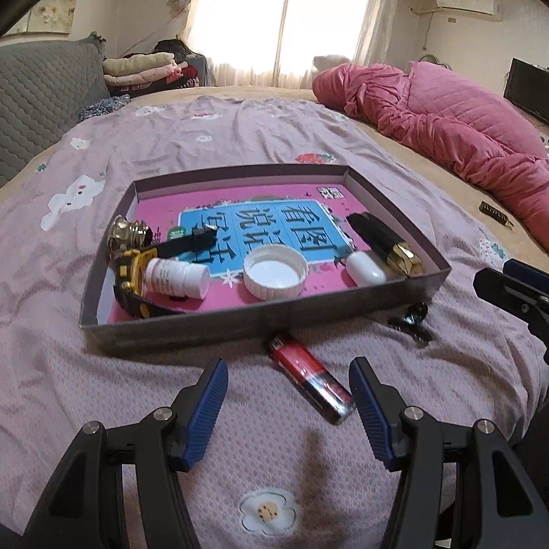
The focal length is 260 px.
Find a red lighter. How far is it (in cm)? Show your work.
Location: (312, 374)
Edge pixels: (300, 386), (323, 365)
Apparent size = √((323 - 300)² + (386 - 365)²) = 31 px
True size ≈ 2.1 cm
Depth = focal length · true size / apparent size = 260 · 2.1 / 31 = 17.6 cm
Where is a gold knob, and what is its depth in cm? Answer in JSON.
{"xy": [126, 232], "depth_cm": 18.2}
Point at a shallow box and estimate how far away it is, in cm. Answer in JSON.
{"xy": [251, 323], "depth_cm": 16.7}
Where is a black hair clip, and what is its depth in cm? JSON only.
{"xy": [411, 321], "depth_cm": 19.8}
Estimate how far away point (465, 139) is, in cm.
51.5
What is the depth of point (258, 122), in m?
0.54
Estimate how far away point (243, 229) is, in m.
0.25
